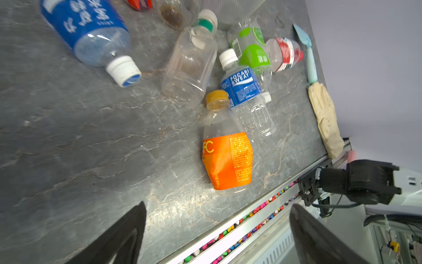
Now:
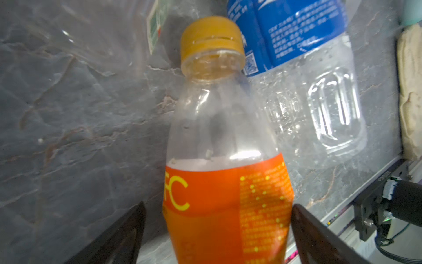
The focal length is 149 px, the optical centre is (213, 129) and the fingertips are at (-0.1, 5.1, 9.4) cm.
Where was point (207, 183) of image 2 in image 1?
[219, 141]
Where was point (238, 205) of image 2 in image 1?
[230, 150]
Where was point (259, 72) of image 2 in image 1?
[234, 105]
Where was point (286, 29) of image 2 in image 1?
[241, 92]
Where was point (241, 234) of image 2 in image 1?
[232, 161]
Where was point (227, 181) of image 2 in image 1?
[225, 140]
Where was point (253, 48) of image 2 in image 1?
[231, 97]
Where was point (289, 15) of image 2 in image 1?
[242, 88]
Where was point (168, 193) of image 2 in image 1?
[205, 148]
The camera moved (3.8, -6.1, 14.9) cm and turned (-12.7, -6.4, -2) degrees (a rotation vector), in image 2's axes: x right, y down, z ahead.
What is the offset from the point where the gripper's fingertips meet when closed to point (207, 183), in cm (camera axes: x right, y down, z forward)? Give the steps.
In image 1: (219, 141)
Lens distortion: small
With the camera's turn undone = (219, 141) rotated by (12.7, 6.4, 2) degrees = (236, 108)
Shift in y = 108 - 183 = -75 px
Pixels from centre = 108 - 129 = -21 px
Depth = (focal length × move down - pixels from centre × move ahead) / shift = (149 × (-6.1) - (-21) × 14.9) / (-75) = (-908.9 - (-312.9)) / (-75) = -596 / (-75) = 7.9 cm
Right of the camera ≈ -0.3 cm
Down from the camera ≈ 2.7 cm
From the fingertips = (right, down, depth) - fingertips = (-0.3, 2.7, 7.9) - (-0.1, 5.1, 9.4) = (-0.2, -2.4, -1.5) cm
Would closing now pinch that exact spot? no
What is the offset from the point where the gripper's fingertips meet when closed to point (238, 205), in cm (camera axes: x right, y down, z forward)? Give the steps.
In image 1: (230, 150)
Lens distortion: small
With the camera's turn undone = (230, 150) rotated by (12.7, 6.4, 2) degrees = (247, 118)
Shift in y = 118 - 205 = -87 px
Pixels from centre = 118 - 129 = -11 px
Depth = (focal length × move down - pixels from centre × move ahead) / shift = (149 × (-6.1) - (-11) × 14.9) / (-87) = (-908.9 - (-163.9)) / (-87) = -745 / (-87) = 8.6 cm
Right of the camera ≈ 1.4 cm
Down from the camera ≈ 4.1 cm
From the fingertips = (right, down, depth) - fingertips = (1.4, 4.1, 8.6) - (-0.1, 5.1, 9.4) = (1.5, -1.0, -0.8) cm
Would closing now pinch that exact spot? maybe
